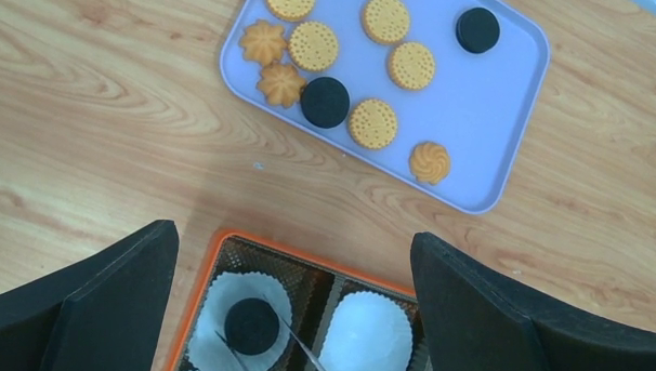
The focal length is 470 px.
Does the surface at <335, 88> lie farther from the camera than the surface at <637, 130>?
No
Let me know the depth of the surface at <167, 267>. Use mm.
137 millimetres
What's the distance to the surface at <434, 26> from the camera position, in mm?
482 millimetres
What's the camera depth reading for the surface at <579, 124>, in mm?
536 millimetres
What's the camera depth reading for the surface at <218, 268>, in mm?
387 millimetres
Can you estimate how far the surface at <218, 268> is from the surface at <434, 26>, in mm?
321 millimetres
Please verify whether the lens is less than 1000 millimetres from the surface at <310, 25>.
Yes
